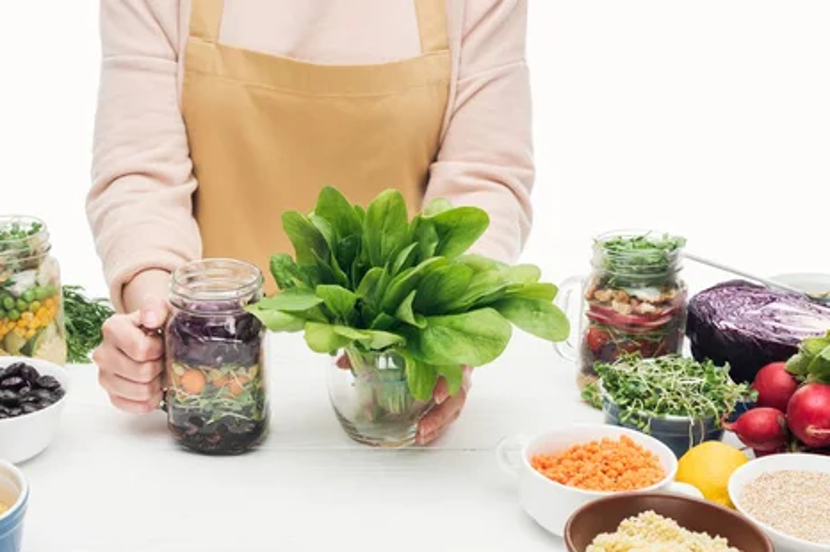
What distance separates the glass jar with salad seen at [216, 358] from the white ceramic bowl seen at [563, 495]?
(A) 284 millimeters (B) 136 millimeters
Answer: (A)
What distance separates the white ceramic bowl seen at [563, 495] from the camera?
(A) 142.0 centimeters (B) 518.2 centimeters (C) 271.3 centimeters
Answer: (A)
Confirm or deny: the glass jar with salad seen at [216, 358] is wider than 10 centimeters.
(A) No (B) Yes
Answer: (A)
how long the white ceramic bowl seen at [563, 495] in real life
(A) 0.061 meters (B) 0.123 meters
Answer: (B)
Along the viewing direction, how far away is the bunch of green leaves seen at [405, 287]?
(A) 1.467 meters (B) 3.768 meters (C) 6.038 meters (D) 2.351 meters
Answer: (A)
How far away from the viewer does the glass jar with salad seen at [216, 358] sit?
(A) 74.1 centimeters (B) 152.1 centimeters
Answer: (B)
